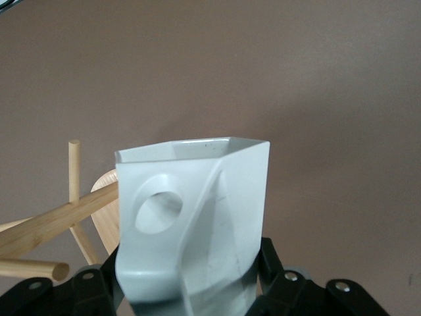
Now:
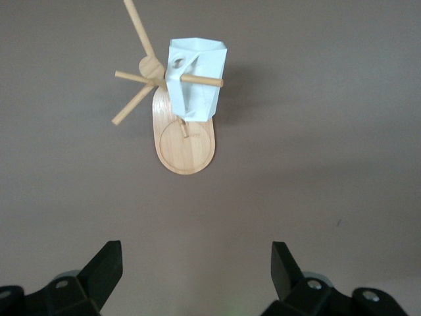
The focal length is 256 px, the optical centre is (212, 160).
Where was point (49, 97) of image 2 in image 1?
out of view
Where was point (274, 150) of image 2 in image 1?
[274, 213]
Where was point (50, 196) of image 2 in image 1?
out of view
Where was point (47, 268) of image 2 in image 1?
out of view
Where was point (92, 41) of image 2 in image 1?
out of view
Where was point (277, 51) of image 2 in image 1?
[224, 83]
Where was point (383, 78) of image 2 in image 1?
[388, 58]
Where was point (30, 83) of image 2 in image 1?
out of view
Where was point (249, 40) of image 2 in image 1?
[181, 84]
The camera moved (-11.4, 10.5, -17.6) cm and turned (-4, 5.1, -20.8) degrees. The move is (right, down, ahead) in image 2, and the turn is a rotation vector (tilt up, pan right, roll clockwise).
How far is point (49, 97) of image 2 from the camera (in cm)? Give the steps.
In image 1: out of view, so can't triangulate
Depth by eye ~ 57.9 cm
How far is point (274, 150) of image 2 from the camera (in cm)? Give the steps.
In image 1: (274, 213)
Lens distortion: small
With the camera's turn undone = (274, 213) rotated by (4, -5.1, 20.8) degrees = (231, 208)
Disparity in y = 208 - 150 = 58 px
Pixels from centre = 208 - 160 = 48 px
Depth = (focal length * move down - pixels from centre * move ahead) / disparity = (256 * 10.5 - 48 * (-17.6)) / 58 = (2688 - (-844.8)) / 58 = 3532.8 / 58 = 60.9 cm
